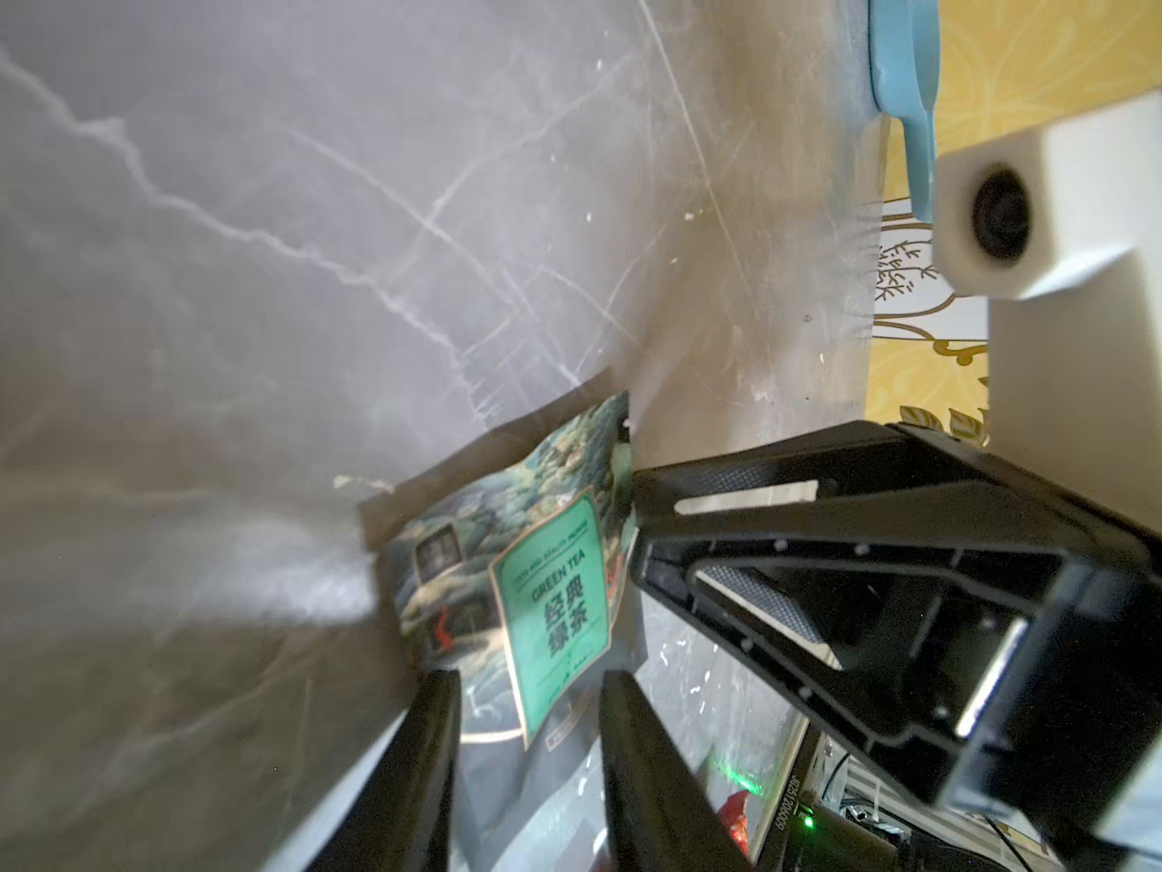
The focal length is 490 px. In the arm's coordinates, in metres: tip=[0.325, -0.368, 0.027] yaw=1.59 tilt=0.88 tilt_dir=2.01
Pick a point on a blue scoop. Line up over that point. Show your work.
Blue scoop: at (890, 56)
Going straight down, the gripper lands at: (479, 669)
Offset right in the image ≈ 0.370 m
Offset up in the image ≈ 0.243 m
Image right, in the arm's axes = (cos(yaw), sin(yaw)) = (cos(1.59), sin(1.59)) = (-0.019, 1.000)
Image up, in the arm's axes = (-sin(yaw), cos(yaw)) = (-1.000, -0.019)
Move = offset right · image right + offset up · image up = 0.370 · (-0.019, 1.000) + 0.243 · (-1.000, -0.019) = (-0.250, 0.365) m
New position = tip + move = (0.325, -0.368) + (-0.250, 0.365) = (0.075, -0.003) m
Distance to move = √((-0.250)² + 0.365²) = 0.442 m
Lined up to begin with (within 0.02 m)? 0.442 ≥ 0.02, so no
